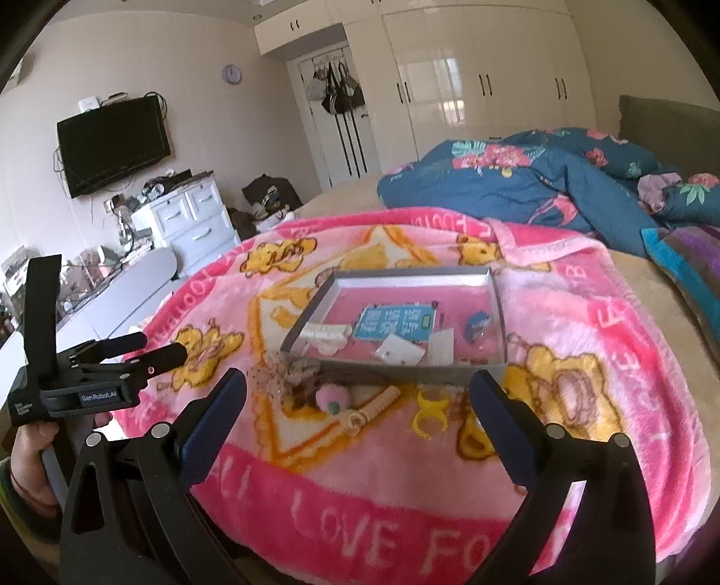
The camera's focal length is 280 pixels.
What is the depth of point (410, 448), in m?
0.252
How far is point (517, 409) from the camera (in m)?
0.077
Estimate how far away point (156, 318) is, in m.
0.547
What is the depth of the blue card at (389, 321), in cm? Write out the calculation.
Physical size ~ 12.2 cm
Edge pixels: (358, 321), (433, 323)
Apparent size = sqrt((433 - 358)**2 + (323 - 321)**2) = 75 px
Depth = focal length * physical size / apparent size = 280 * 12.2 / 75 = 45.5 cm
